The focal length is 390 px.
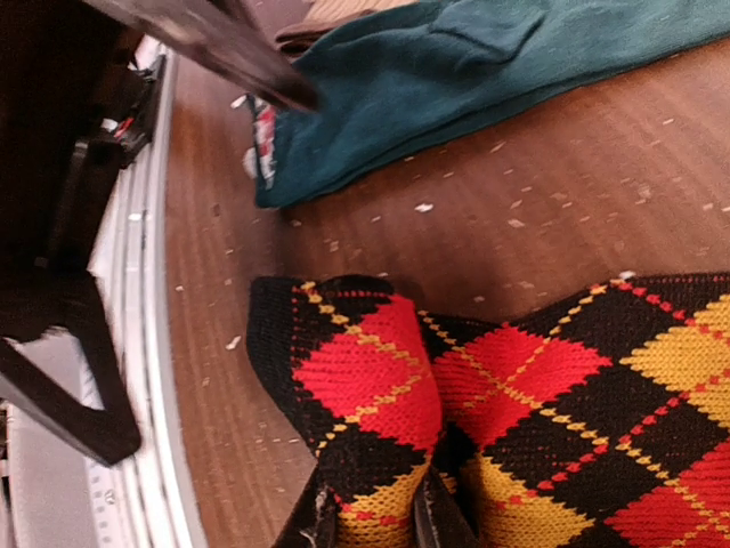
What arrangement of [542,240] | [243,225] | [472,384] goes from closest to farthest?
[472,384]
[542,240]
[243,225]

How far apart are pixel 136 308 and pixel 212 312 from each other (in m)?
0.090

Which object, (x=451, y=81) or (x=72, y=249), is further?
(x=451, y=81)

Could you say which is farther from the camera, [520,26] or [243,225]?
[243,225]

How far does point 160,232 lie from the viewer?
236mm

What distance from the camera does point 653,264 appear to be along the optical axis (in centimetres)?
9.0

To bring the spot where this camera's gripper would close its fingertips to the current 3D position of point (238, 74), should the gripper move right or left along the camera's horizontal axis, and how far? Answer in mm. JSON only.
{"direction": "left", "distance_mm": 20}

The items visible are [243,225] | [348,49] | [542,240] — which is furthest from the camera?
[243,225]

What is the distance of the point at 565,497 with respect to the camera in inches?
2.55

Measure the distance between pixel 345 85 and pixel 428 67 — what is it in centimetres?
4.2

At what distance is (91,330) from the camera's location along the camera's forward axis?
0.100 metres

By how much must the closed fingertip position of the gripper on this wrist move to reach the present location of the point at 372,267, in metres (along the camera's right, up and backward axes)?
(-0.001, 0.056, -0.046)

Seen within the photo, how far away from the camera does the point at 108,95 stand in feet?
0.312

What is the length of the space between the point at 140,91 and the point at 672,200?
0.459 meters

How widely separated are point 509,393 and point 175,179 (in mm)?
258

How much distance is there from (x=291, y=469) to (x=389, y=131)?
12.9 cm

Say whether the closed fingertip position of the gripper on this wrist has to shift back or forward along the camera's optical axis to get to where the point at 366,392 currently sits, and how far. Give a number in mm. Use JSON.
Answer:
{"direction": "back", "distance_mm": 18}

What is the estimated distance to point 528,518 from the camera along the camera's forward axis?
6.6 centimetres

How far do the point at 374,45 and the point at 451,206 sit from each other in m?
0.083

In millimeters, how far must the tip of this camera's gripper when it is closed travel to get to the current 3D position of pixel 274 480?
61

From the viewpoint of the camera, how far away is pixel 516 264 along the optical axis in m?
0.112

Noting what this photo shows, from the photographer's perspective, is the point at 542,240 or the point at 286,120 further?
the point at 286,120

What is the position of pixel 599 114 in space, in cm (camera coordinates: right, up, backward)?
(7.8, 5.3, -10.9)

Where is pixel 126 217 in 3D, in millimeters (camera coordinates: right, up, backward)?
(-208, 46, -282)

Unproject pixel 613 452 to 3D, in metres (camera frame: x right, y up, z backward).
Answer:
(0.051, -0.038, -0.064)

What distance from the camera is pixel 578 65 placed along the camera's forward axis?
10.6 centimetres

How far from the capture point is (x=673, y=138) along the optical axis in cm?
9.4
